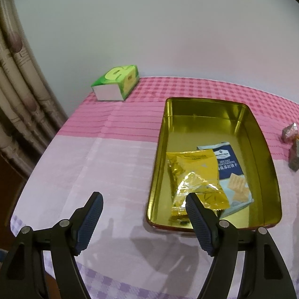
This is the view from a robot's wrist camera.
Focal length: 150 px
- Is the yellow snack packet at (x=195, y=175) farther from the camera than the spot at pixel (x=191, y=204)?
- Yes
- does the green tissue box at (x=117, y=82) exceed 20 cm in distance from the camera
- Yes
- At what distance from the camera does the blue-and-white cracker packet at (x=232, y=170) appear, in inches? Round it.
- Depth: 7 in.
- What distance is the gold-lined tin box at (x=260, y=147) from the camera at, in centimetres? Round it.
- Maybe 19 cm.
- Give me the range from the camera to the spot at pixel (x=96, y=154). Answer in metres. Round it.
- 0.27 m.
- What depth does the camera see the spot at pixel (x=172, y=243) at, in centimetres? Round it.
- 16 cm, roughly.
